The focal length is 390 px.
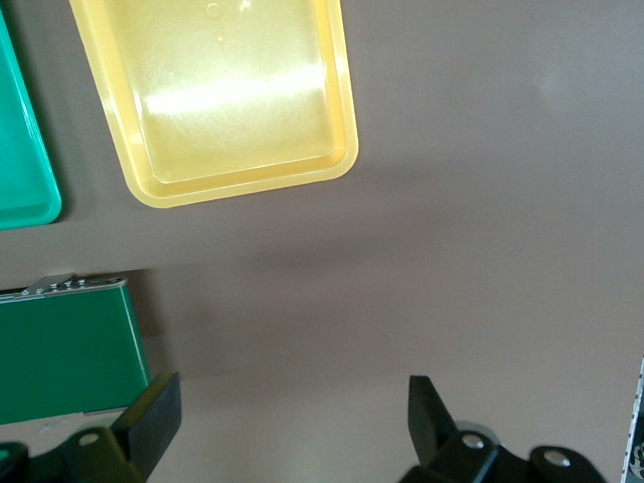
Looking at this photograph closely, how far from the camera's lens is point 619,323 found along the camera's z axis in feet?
1.950

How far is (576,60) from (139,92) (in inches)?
20.56

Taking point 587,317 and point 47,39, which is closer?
point 47,39

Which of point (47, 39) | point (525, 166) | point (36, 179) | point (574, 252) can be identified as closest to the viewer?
point (47, 39)

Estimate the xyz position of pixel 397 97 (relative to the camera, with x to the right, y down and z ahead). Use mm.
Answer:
(88, -175, 465)

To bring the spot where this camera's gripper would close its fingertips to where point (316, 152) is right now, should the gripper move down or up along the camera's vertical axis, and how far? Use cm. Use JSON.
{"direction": "up", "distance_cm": 17.0}

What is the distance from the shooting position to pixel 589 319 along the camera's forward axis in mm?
586

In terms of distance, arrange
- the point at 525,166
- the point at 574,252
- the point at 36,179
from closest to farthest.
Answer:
the point at 36,179
the point at 525,166
the point at 574,252

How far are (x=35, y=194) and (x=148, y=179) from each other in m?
0.133

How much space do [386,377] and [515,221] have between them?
288 millimetres

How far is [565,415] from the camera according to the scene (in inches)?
24.96

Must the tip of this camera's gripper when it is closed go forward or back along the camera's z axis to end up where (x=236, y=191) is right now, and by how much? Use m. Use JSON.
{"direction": "forward", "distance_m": 0.289}

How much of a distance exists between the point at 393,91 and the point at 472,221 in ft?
0.656

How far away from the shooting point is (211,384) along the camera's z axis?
0.546 metres

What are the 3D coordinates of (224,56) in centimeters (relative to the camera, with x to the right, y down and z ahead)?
(-11.1, -20.7, 43.0)

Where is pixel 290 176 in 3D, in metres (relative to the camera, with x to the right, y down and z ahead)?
(-0.040, -0.078, 0.456)

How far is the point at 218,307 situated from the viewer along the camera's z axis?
0.514m

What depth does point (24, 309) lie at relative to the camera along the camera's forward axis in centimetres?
41.6

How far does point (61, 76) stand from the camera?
0.420 meters

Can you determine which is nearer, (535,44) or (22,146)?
(22,146)

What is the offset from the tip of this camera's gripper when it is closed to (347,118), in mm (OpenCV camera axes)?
(37, -202, 278)

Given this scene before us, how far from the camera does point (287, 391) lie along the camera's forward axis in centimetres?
56.4

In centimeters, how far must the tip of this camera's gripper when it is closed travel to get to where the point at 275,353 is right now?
39.5

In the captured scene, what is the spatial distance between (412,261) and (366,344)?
0.449ft

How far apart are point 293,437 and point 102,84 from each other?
529mm

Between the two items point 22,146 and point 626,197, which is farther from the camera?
point 626,197

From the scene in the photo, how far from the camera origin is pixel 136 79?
16.80 inches
